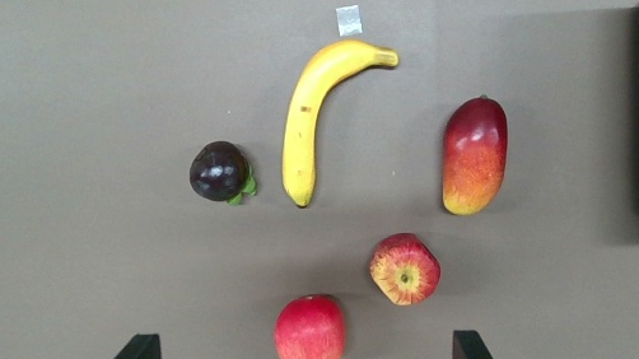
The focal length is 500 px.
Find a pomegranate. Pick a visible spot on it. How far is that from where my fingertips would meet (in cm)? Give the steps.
Where the fingertips would meet: at (310, 343), depth ≈ 16.4 cm
Pomegranate: at (309, 326), depth ≈ 50.0 cm
Ahead = object depth - fingertip depth = 50.0 - 16.4 = 33.6 cm
Right of the fingertips ≈ -2.2 cm
Down from the fingertips ≈ 11.0 cm
Straight-line distance = sqrt(ahead^2 + right^2 + down^2) = sqrt(33.6^2 + (-2.2)^2 + 11.0^2) = 35.4 cm
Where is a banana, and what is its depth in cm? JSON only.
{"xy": [346, 56], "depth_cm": 49.3}
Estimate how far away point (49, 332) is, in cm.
57.9
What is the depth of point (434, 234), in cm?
54.6
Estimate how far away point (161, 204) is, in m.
0.555
